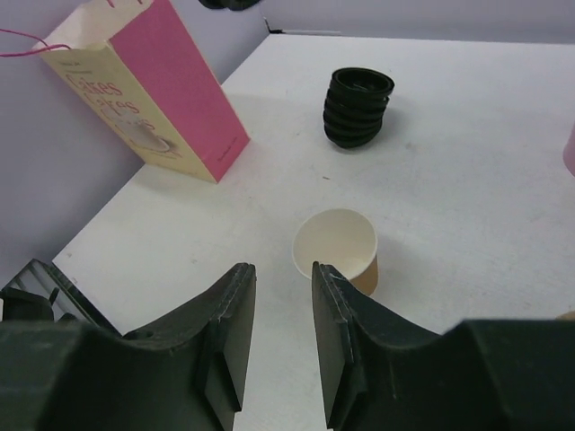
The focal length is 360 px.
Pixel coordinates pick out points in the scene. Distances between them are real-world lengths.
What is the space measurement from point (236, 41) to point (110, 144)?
391 mm

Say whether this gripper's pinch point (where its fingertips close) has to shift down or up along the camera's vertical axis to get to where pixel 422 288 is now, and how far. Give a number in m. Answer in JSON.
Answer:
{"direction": "down", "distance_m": 0.062}

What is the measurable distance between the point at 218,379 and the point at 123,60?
455 millimetres

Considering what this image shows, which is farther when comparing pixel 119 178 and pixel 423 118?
pixel 119 178

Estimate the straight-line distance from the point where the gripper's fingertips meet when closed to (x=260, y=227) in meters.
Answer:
0.369

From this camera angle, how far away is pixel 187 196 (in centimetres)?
61.9

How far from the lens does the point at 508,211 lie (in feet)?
1.314

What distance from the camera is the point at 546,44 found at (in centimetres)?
54.1

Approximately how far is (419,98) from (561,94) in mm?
184

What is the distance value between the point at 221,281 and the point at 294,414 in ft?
0.960

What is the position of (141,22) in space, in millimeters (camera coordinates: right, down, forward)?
(-180, -240, 438)

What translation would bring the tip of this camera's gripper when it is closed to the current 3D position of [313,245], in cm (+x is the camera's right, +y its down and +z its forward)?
(3.3, 1.6, 24.4)

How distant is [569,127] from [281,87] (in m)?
0.484

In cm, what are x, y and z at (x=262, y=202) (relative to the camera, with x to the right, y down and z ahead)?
(-3.5, -1.8, 54.5)

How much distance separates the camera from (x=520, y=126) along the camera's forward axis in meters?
0.465

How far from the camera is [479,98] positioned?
520 mm

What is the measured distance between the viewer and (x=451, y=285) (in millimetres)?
373

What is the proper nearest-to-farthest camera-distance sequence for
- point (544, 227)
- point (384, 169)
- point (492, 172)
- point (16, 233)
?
point (544, 227) < point (492, 172) < point (384, 169) < point (16, 233)

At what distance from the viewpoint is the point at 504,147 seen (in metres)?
0.454

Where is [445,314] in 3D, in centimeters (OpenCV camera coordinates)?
(16.3, 10.3, 35.9)

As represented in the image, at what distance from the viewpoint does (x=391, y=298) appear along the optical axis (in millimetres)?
388

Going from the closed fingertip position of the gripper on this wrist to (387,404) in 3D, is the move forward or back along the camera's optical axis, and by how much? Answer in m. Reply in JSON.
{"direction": "back", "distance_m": 0.094}

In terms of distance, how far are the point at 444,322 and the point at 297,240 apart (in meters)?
0.170

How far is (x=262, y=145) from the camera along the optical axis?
62.9 centimetres

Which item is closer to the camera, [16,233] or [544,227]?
[544,227]

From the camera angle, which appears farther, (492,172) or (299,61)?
(299,61)

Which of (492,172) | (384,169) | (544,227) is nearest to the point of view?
(544,227)
